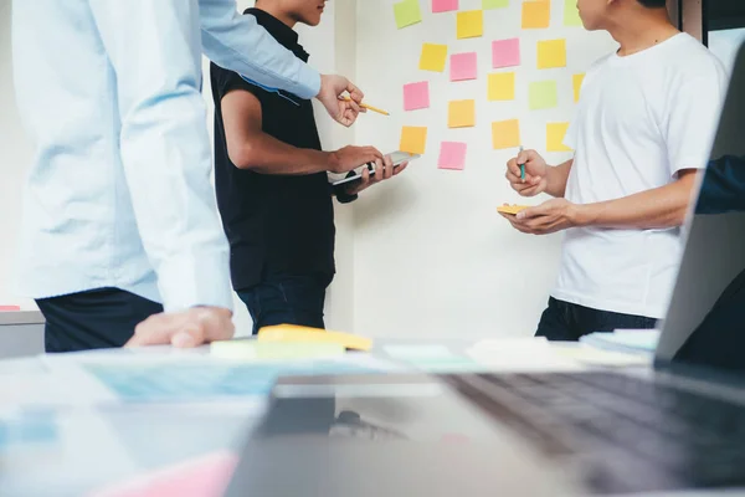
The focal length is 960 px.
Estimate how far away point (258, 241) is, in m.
2.17
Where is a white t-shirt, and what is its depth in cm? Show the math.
Position in the image: (631, 160)
Edges: (601, 310), (673, 36)
Apparent size = √((673 − 601)² + (310 − 36)²) = 283 px
Real size ≈ 59.8 cm
Distance = focal length × real size / apparent size = 960 × 59.8 / 283 = 202.9 cm
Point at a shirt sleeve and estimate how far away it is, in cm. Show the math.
Position in the image: (693, 119)
Edges: (676, 174), (712, 61)
Apparent size = √((712 − 676)² + (174 − 61)²) = 119 px
Real size ≈ 24.1 cm
Distance = focal length × real size / apparent size = 960 × 24.1 / 119 = 194.4 cm
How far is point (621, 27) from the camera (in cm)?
213.9
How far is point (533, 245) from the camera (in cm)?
259.1
